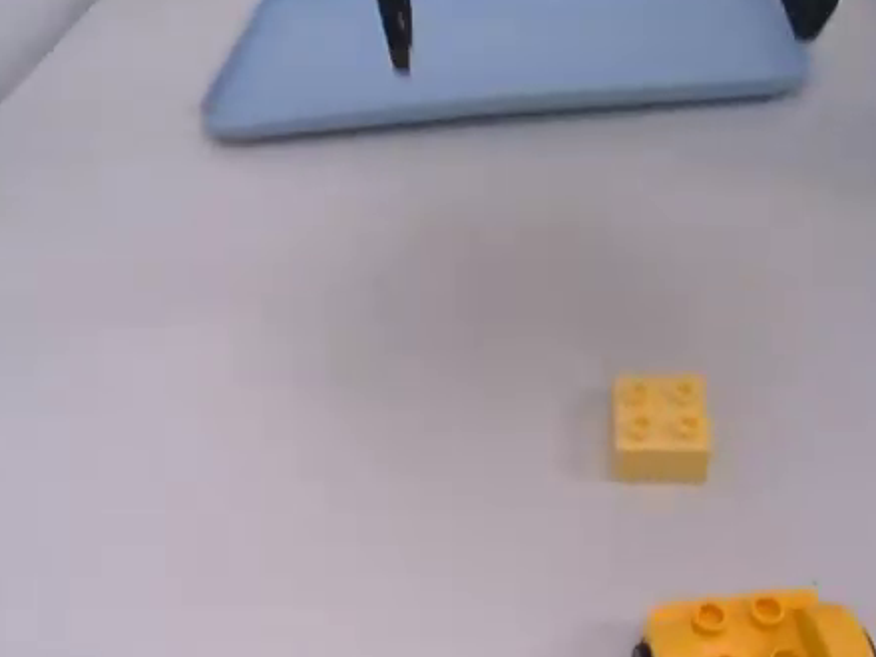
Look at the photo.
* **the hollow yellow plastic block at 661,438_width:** 3.2 centimetres
